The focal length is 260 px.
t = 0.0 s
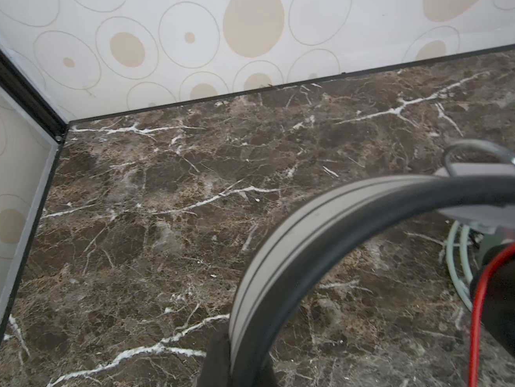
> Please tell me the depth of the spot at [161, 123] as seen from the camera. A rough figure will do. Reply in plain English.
About 48 centimeters from the camera.
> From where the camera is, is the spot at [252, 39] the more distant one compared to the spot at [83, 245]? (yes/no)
Yes.
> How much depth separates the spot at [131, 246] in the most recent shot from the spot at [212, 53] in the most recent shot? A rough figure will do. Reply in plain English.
11 centimeters more distance.
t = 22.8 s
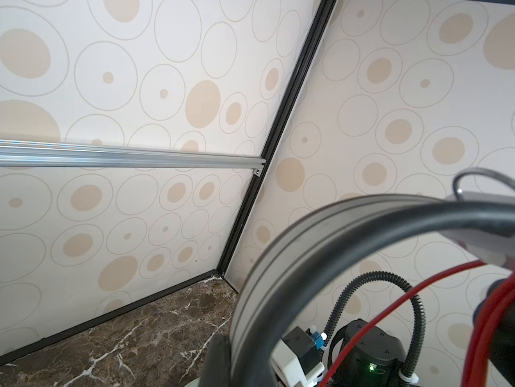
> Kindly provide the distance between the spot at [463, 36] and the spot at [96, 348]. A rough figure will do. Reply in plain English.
It's about 105 centimeters.
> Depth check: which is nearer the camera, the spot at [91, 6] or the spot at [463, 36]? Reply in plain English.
I'd say the spot at [91, 6].
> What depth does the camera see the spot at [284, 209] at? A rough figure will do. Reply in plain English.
Depth: 88 centimeters.
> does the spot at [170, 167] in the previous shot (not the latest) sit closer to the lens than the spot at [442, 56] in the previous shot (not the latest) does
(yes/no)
Yes.
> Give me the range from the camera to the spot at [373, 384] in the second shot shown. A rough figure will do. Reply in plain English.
31 centimeters or so.
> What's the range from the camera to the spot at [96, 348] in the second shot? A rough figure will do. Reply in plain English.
Close to 57 centimeters.
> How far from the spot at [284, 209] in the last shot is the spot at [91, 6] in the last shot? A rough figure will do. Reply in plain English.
roughly 69 centimeters
